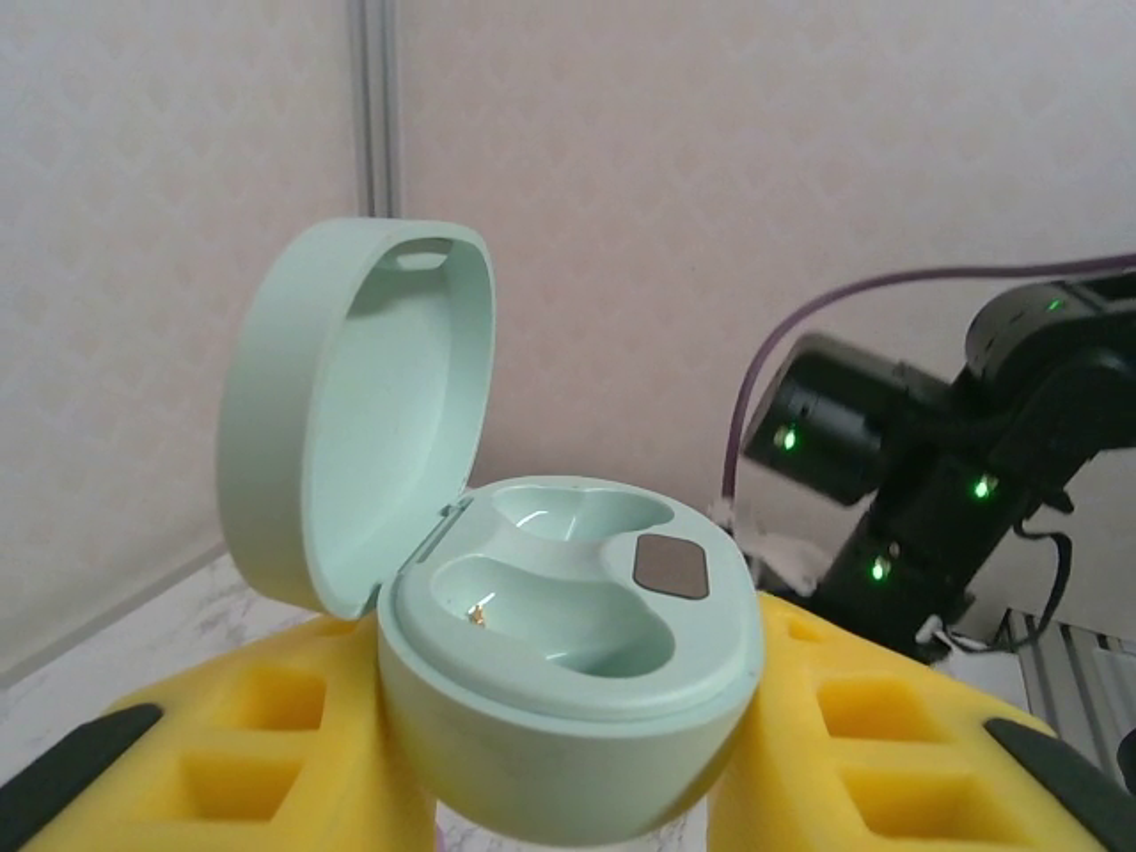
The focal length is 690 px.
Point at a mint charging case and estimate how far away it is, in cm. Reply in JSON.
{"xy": [570, 629], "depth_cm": 8.1}
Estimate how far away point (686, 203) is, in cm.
66.1
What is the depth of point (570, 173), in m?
0.698
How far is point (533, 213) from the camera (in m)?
0.732
